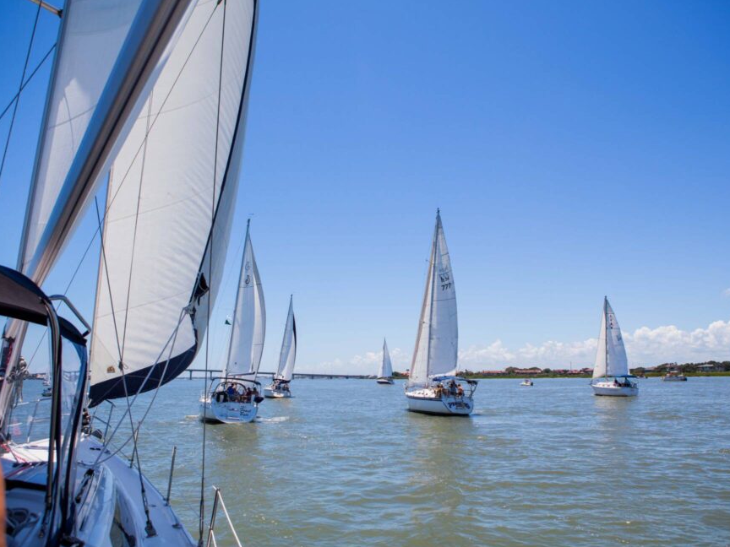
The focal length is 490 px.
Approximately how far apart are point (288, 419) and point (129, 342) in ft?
86.2

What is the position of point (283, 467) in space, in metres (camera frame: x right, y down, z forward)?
(-2.49, 5.98, 15.35)

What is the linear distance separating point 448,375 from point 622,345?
3171 cm

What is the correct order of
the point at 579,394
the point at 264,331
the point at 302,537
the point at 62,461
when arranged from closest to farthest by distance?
the point at 62,461 → the point at 302,537 → the point at 264,331 → the point at 579,394

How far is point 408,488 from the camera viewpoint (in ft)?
41.4

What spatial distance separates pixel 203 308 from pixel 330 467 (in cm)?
1147

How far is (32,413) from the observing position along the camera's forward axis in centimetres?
573

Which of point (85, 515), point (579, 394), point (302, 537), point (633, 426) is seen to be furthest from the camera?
point (579, 394)

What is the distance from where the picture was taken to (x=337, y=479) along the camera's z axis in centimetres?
1338

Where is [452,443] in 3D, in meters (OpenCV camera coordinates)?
(3.55, 6.88, 19.77)

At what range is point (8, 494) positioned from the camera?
3.32 metres

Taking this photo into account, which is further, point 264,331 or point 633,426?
point 264,331

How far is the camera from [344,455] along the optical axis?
17235 mm

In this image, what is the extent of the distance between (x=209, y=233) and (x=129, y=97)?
243 centimetres

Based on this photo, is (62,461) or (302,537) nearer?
(62,461)

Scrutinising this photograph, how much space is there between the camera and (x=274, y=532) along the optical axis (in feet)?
30.4

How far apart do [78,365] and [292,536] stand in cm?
664

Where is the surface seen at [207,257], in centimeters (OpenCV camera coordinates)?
(-164, -17, 523)

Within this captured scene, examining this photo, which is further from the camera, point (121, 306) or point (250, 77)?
point (121, 306)

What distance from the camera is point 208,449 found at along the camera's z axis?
62.5 feet

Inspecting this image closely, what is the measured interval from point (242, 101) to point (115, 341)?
3.54 metres

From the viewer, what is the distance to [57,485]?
2759mm

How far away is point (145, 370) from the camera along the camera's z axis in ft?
18.4
